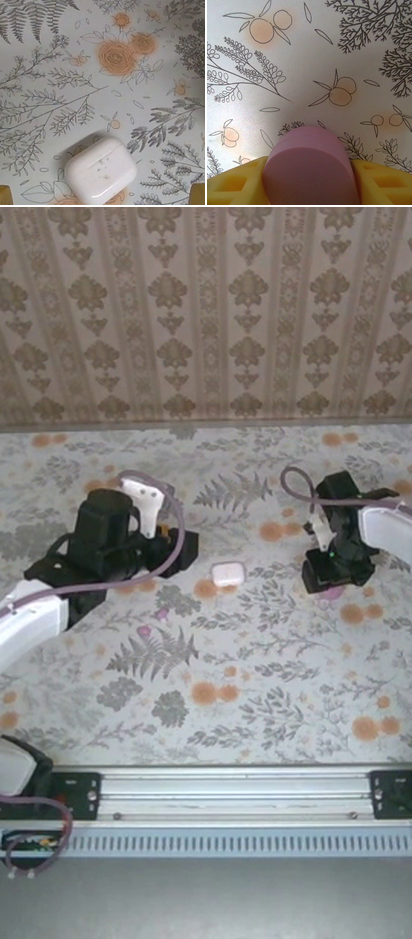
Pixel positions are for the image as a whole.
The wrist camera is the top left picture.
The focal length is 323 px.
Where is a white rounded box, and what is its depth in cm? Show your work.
Pixel: (101, 171)
Edges: (72, 192), (127, 152)
Apparent size = sqrt((127 - 72)**2 + (192 - 152)**2) = 68 px
Physical size ~ 5.6 cm
Depth = focal length * physical size / apparent size = 323 * 5.6 / 68 = 26.6 cm
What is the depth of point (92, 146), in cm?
27.4
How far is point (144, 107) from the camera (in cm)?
32.8
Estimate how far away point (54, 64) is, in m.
0.33
